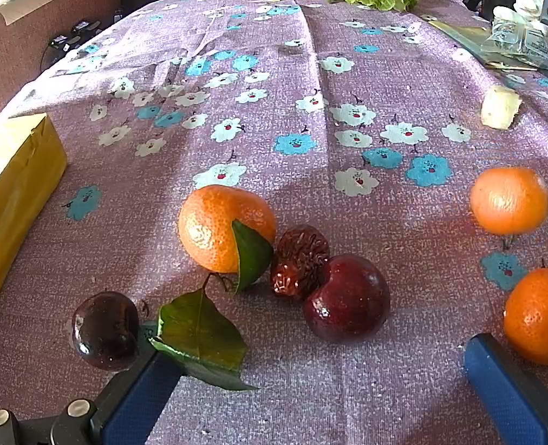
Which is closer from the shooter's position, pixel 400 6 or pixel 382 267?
pixel 382 267

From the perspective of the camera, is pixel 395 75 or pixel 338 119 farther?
pixel 395 75

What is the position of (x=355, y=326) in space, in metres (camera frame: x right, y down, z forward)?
(0.024, 0.031, 0.095)

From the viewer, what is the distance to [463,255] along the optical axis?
0.121 meters

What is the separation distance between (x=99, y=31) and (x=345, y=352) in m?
1.569

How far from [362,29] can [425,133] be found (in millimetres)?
187

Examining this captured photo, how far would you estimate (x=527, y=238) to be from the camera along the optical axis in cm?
12.1

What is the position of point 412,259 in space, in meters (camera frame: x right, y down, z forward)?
(0.055, 0.014, 0.124)

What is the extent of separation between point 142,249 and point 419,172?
138mm

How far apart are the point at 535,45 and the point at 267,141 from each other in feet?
0.871

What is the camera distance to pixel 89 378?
108mm

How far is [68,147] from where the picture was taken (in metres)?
0.214

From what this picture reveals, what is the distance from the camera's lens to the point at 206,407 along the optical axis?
9.9cm

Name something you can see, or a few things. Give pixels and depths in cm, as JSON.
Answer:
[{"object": "purple flowered cloth", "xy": [306, 102], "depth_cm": 19.9}, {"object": "dark red plum", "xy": [347, 298], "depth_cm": 9.6}, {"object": "dark cherry", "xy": [106, 331], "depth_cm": 10.1}, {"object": "wrinkled date", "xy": [299, 260], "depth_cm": 11.1}]

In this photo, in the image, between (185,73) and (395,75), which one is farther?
(185,73)

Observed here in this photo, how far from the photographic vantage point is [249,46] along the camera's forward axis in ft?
0.905

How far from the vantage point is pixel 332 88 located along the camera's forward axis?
20.7 cm

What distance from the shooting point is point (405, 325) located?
0.107m
